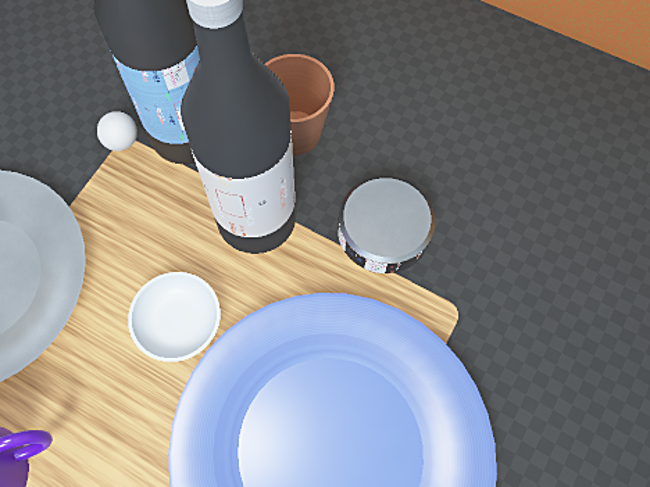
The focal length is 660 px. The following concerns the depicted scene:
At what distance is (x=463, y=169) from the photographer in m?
0.646

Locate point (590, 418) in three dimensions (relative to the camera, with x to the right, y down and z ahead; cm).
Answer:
(21.8, 14.3, 56.1)

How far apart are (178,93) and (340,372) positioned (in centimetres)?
27.2

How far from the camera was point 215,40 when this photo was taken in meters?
0.364

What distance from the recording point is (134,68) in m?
0.503

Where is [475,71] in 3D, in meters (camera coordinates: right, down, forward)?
(0.156, -0.179, 0.689)

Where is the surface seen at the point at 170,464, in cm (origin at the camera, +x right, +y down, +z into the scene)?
(-12.4, 17.6, 52.4)

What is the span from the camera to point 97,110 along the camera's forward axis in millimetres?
666

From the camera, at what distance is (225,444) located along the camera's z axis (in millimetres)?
538

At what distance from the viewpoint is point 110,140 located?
2.027 ft

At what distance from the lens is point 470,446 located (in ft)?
1.763

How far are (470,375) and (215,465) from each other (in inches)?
8.85

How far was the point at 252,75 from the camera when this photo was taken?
404mm

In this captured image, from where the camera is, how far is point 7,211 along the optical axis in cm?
61.2
